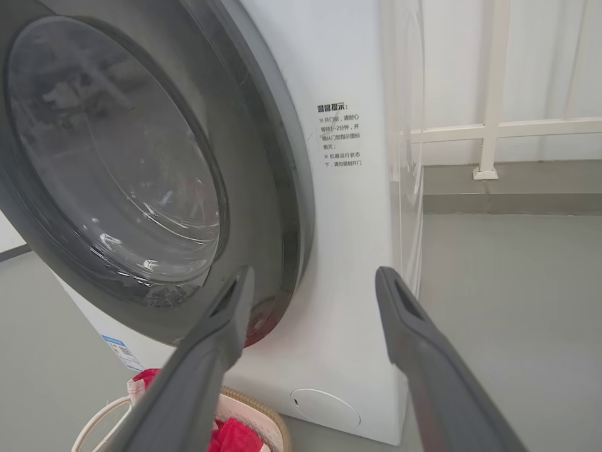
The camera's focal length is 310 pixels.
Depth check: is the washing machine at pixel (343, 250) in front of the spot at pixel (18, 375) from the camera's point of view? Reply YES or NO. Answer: YES
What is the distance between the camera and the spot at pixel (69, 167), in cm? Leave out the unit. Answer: 43
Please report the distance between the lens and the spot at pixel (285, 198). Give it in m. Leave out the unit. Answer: 0.25
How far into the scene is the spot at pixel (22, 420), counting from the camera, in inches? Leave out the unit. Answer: 25
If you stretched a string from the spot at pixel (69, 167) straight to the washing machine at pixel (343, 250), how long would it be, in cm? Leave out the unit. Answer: 40
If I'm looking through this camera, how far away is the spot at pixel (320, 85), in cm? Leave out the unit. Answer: 23
